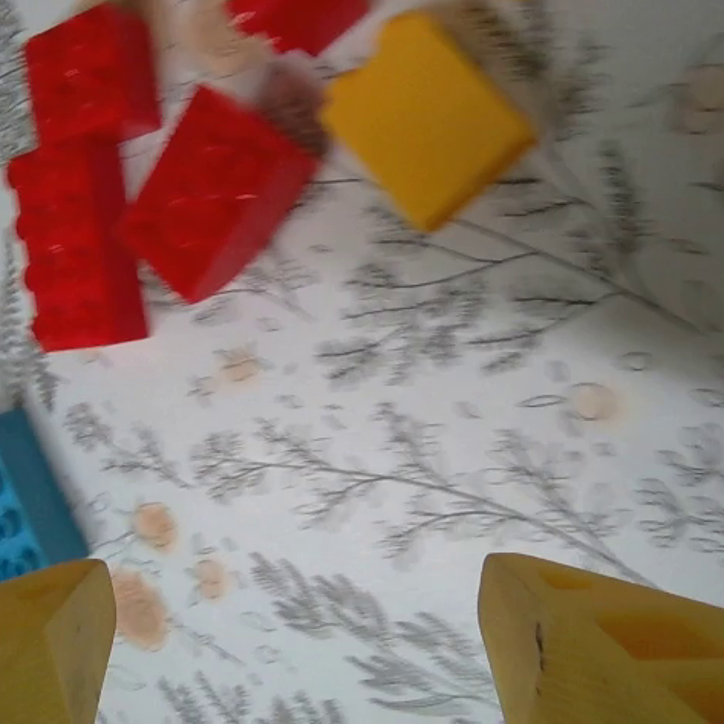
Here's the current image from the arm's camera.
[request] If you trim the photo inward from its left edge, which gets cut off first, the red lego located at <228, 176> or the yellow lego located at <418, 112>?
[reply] the red lego
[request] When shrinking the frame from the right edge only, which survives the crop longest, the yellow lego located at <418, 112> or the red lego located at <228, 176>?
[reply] the red lego
